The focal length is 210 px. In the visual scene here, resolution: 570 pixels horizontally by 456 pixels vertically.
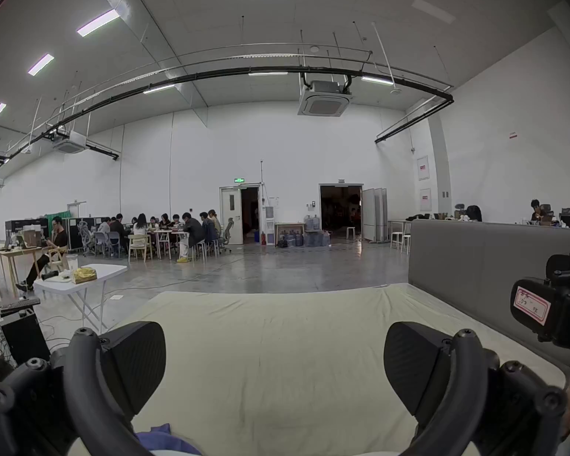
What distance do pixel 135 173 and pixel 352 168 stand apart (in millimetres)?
8346

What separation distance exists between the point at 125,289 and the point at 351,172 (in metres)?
7.390

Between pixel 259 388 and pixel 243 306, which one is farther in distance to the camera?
pixel 243 306

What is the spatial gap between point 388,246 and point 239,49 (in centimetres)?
677.4

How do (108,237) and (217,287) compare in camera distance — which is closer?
(217,287)

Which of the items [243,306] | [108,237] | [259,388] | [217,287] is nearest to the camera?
[259,388]

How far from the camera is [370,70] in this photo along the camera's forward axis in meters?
4.499

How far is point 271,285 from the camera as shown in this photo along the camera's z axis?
3.136 m

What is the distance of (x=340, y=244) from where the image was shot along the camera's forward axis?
6.731 metres

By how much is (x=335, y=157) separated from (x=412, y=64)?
415.1cm

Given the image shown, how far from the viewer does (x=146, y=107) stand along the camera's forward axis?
5745 mm

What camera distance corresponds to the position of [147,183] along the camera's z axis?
22.104 ft

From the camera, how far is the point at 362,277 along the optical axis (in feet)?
10.891

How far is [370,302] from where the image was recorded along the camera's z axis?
1.237 meters

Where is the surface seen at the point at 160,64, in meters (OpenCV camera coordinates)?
(-3.011, -4.054, 3.524)

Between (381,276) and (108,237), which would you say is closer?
(381,276)

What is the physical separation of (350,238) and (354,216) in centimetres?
86.6

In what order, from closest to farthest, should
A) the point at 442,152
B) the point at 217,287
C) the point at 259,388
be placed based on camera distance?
the point at 259,388, the point at 217,287, the point at 442,152

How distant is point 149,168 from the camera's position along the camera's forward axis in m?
6.702

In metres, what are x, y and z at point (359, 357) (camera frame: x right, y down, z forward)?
(0.311, 0.526, 0.723)

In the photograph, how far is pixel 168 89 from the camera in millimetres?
5008

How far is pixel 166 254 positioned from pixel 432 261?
227.08 inches

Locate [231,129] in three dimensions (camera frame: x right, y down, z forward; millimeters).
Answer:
(-1902, -3526, 6830)
